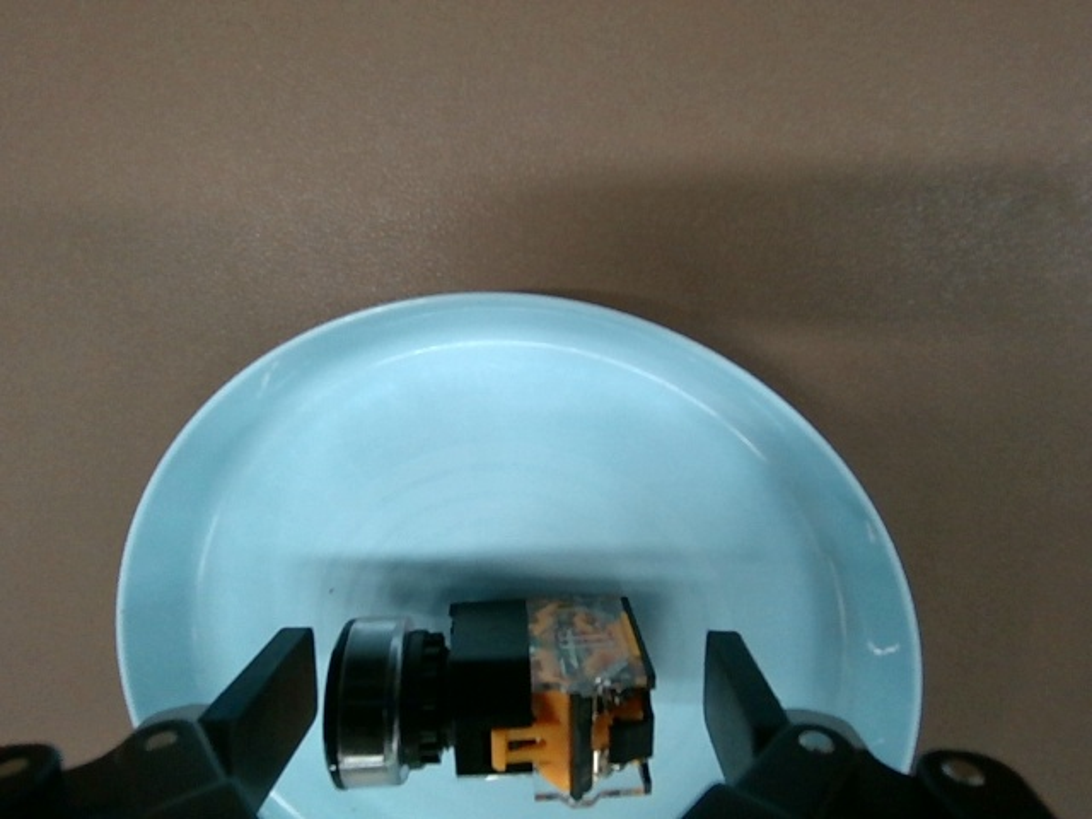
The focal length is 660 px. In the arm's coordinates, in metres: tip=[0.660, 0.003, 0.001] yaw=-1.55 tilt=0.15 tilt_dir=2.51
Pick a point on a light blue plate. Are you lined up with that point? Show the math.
Light blue plate: at (437, 451)
Where the gripper would land: (509, 666)
Offset right in the image ≈ -0.015 m
Offset up in the image ≈ 0.056 m
Image right, in the arm's axes = (cos(yaw), sin(yaw)) = (cos(-1.55), sin(-1.55)) = (0.021, -1.000)
Image up, in the arm's axes = (-sin(yaw), cos(yaw)) = (1.000, 0.021)
Move = offset right · image right + offset up · image up = -0.015 · (0.021, -1.000) + 0.056 · (1.000, 0.021) = (0.056, 0.016) m
Target = tip + move = (0.660, 0.003) + (0.056, 0.016) = (0.716, 0.019) m
Length of the move = √(0.056² + 0.016²) = 0.058 m
Lined up (within 0.02 m)? 0.058 ≥ 0.02, so no
